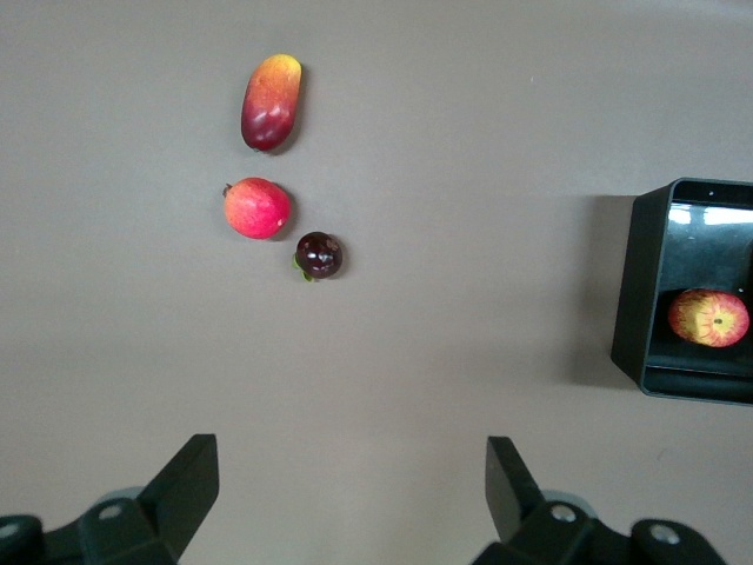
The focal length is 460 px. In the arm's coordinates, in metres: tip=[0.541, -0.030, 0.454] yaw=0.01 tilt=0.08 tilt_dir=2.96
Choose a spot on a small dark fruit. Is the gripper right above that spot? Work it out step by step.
Small dark fruit: pixel (318, 258)
Where the gripper would land: (399, 308)
Offset right in the image ≈ -0.099 m
Offset up in the image ≈ 0.070 m
Image right, in the arm's axes = (cos(yaw), sin(yaw)) = (cos(0.01), sin(0.01)) = (1.000, 0.010)
Image up, in the arm's axes = (-sin(yaw), cos(yaw)) = (-0.010, 1.000)
Move = offset right * image right + offset up * image up = -0.099 * (1.000, 0.010) + 0.070 * (-0.010, 1.000) = (-0.100, 0.069) m
Target = tip + move = (0.541, -0.030) + (-0.100, 0.069) = (0.441, 0.039) m
Length of the move = sqrt((-0.100)^2 + 0.069^2) = 0.121 m
Lined up (within 0.02 m)? 0.121 >= 0.02, so no
